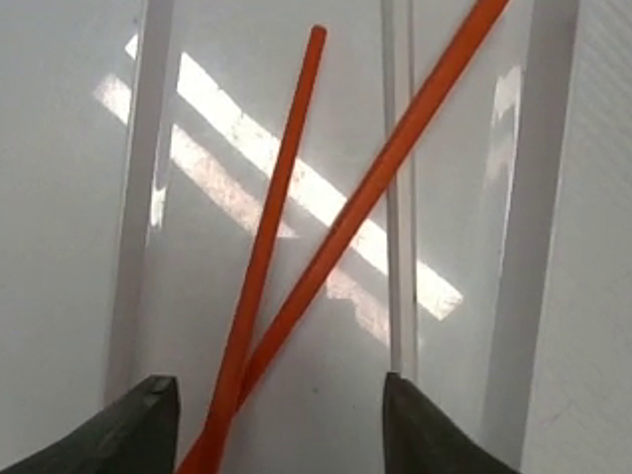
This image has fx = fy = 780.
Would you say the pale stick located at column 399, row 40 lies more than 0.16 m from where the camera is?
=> Yes
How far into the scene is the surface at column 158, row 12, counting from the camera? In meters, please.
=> 0.216 m
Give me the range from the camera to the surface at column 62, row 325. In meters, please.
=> 0.211 m
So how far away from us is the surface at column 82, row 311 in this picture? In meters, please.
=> 0.212 m
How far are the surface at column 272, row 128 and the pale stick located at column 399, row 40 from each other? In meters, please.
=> 0.042 m
